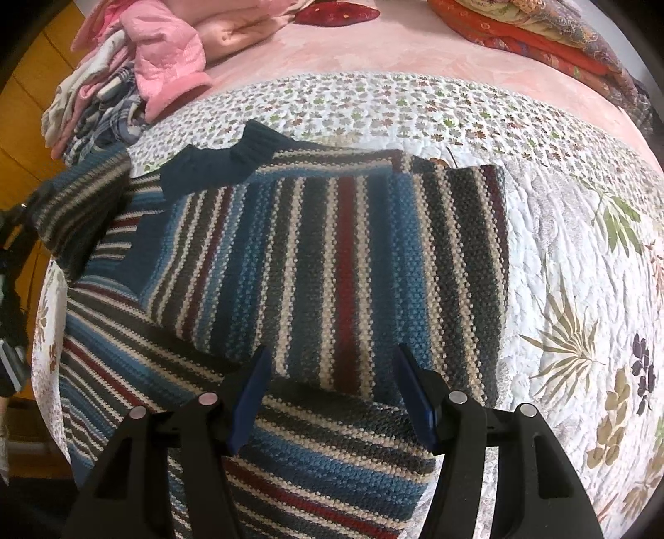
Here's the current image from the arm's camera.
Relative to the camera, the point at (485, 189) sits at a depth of 14.2 cm.
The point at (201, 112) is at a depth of 30.6 cm.
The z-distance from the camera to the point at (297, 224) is 17.7 cm.
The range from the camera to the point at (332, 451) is 13.6 cm.
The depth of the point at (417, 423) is 7.8 cm.
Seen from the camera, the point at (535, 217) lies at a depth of 15.7 cm.
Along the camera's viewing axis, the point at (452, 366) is 12.4 cm out.
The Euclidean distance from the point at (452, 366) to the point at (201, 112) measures 46.4 cm.
